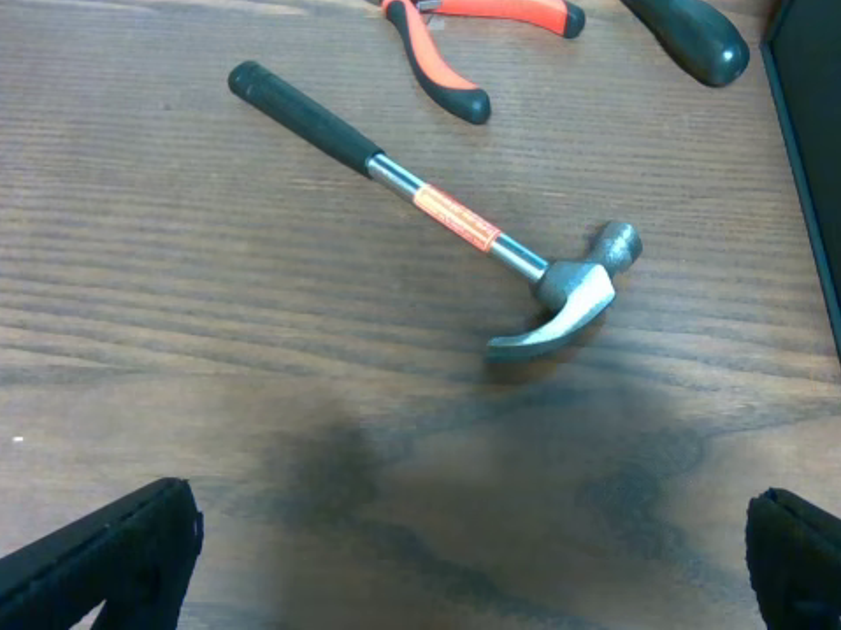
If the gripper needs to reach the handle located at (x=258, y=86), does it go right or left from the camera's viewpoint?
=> left
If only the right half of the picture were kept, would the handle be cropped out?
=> yes
